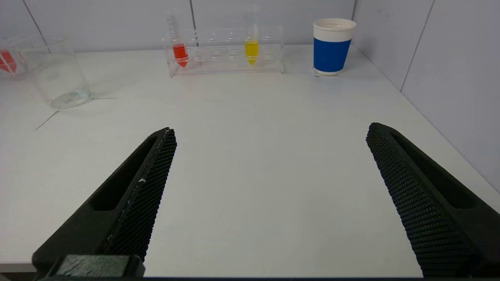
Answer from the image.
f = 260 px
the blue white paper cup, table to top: 9.0 cm
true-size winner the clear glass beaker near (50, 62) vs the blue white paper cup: the clear glass beaker
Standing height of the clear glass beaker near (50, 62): 10.2 cm
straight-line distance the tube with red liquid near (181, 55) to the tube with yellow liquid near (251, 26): 22.6 cm
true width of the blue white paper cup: 6.2 cm
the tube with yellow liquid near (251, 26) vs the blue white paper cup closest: the blue white paper cup
